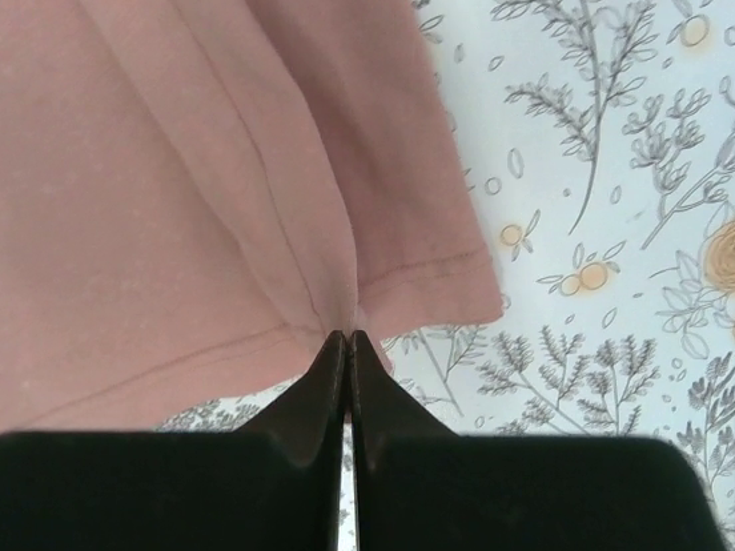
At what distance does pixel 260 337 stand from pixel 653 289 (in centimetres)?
16.8

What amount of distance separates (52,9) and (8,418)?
0.18 metres

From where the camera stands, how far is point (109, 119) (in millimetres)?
172

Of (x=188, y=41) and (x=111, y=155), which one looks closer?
(x=188, y=41)

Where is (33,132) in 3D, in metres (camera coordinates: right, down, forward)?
(-0.113, -0.049, 0.172)

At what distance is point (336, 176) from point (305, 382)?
10.1 cm

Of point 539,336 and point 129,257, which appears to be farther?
point 539,336

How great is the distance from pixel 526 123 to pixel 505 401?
0.427 ft

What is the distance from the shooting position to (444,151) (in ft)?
0.60

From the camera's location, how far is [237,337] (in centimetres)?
21.9

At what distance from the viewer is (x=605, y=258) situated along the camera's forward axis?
215mm

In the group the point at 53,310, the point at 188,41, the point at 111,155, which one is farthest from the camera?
the point at 53,310

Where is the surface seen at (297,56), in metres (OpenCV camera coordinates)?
(-0.022, -0.069, 0.164)

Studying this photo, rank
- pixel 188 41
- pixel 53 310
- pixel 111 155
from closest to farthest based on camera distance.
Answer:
pixel 188 41 < pixel 111 155 < pixel 53 310

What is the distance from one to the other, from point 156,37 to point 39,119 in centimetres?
5.2

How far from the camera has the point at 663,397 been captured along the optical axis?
0.838 ft

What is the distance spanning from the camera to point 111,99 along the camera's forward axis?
169mm

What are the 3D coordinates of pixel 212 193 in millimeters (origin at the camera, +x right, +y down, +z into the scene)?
(-54, -28, 180)

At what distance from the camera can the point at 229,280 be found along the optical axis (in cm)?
20.5

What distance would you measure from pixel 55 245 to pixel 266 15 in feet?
0.38

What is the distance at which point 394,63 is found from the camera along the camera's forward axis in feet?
0.55

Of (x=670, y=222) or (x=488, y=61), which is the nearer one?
(x=488, y=61)

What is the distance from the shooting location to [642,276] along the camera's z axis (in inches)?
8.67
